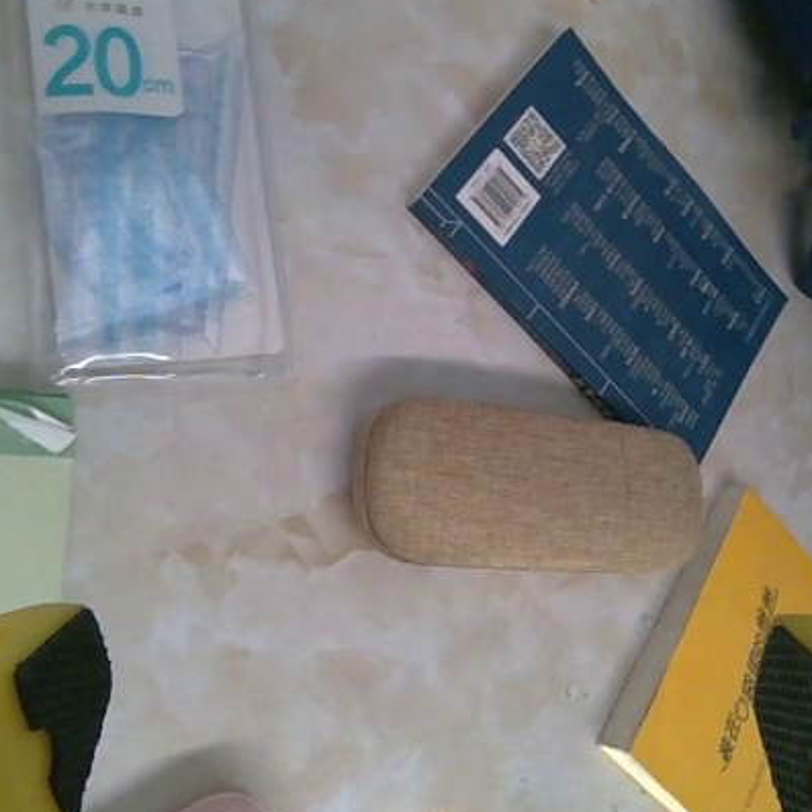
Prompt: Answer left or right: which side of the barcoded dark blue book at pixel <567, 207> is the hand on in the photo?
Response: Left.

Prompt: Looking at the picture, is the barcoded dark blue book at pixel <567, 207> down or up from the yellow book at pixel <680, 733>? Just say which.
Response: Up.

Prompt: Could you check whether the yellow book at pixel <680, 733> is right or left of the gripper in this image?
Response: Right.

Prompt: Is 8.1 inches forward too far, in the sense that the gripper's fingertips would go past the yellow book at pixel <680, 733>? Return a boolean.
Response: True

